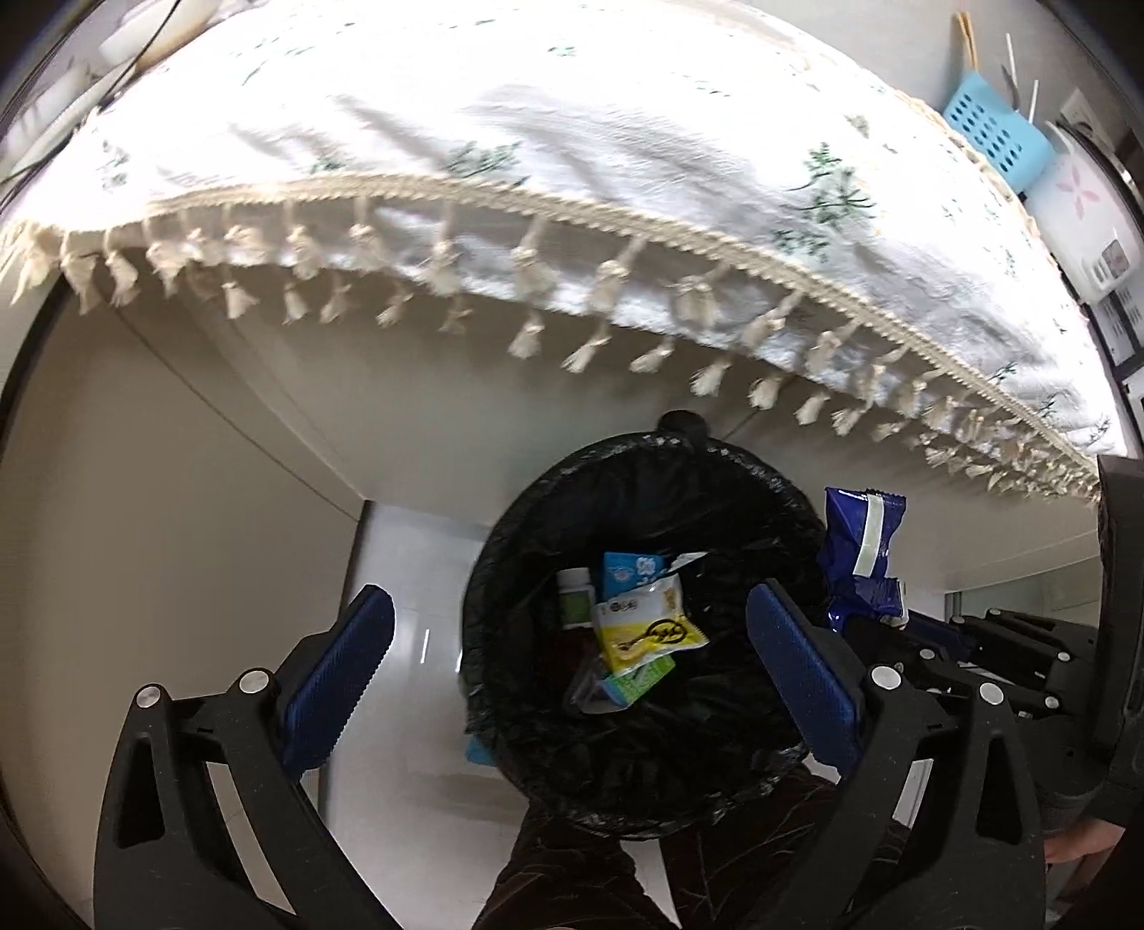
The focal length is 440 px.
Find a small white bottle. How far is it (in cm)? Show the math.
Position in the image: (578, 595)
Opposite edges: (574, 568), (579, 627)
Apparent size = sqrt((579 - 574)^2 + (627 - 568)^2) = 59 px
True size ≈ 6.6 cm
Depth = focal length * true size / apparent size = 440 * 6.6 / 59 = 49.2 cm
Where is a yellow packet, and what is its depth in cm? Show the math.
Position in the image: (645, 624)
Opposite edges: (600, 643), (684, 611)
Apparent size = sqrt((684 - 600)^2 + (643 - 611)^2) = 90 px
True size ≈ 9.0 cm
Depth = focal length * true size / apparent size = 440 * 9.0 / 90 = 44.0 cm
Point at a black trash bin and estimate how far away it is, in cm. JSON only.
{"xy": [705, 744], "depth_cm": 30.2}
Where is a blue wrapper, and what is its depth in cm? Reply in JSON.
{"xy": [625, 569], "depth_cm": 45.7}
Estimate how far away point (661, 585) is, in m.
0.418
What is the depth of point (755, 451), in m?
0.325
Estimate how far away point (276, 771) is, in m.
0.043
